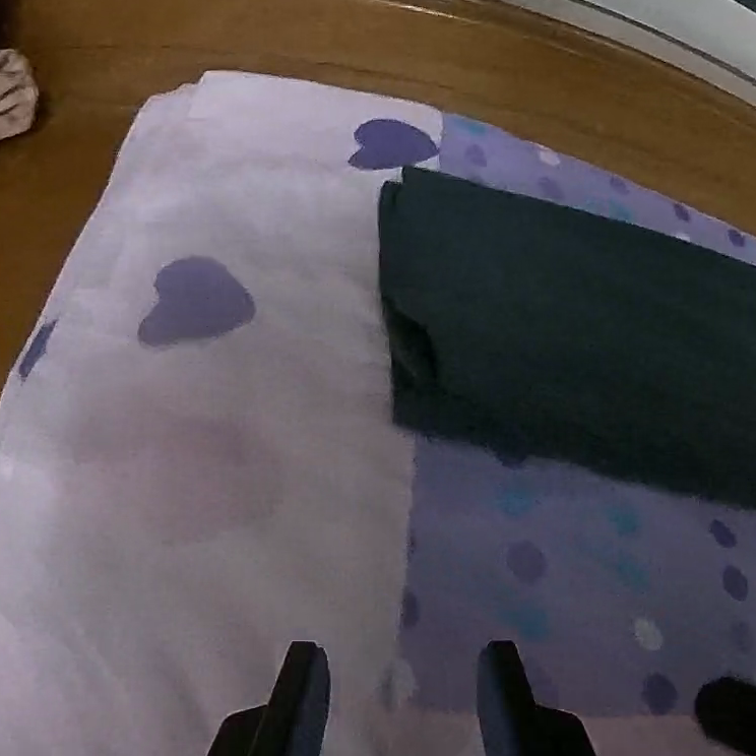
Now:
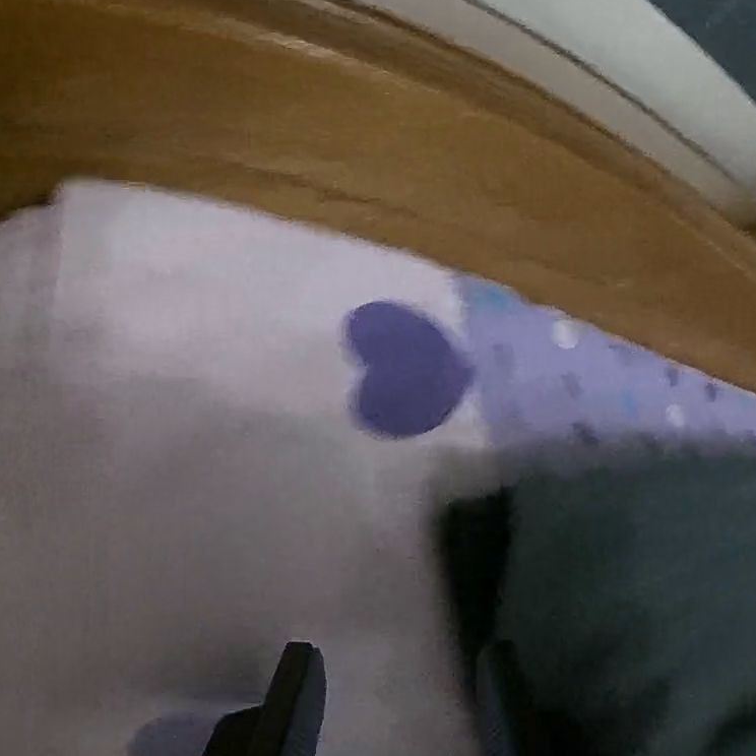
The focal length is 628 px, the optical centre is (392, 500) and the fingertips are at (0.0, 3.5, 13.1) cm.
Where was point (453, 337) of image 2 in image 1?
[427, 136]
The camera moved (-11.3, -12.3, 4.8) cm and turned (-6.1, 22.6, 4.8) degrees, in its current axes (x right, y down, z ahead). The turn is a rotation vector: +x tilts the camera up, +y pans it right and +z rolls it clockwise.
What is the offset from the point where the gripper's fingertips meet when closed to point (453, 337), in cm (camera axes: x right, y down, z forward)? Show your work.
Same point in image 1: (427, 136)
Lens distortion: large, but it mostly cancels out here
With the camera's turn undone = (427, 136) rotated by (6.1, -22.6, -4.8) degrees = (124, 18)
Disparity in x = 124 - 453 = -329 px
Pixels from centre = 124 - 392 = -268 px
Depth = (focal length * move right - pixels from centre * move ahead) / disparity = (628 * (-11.3) - (-268) * 4.8) / (-329) = (-7096.4 - (-1286.4)) / (-329) = -5810 / (-329) = 17.7 cm
Right of the camera = (x - centre x) * depth / focal length = (453 - 392) * 17.7 / 628 = 1.7 cm
Down from the camera = (y - centre y) * depth / focal length = (337 - 500) * 17.7 / 628 = -4.6 cm
Offset = (right, down, depth) - fingertips = (1.7, -4.6, 17.7) - (0.0, 3.5, 13.1) = (1.7, -8.1, 4.6) cm
Between the fingers? no
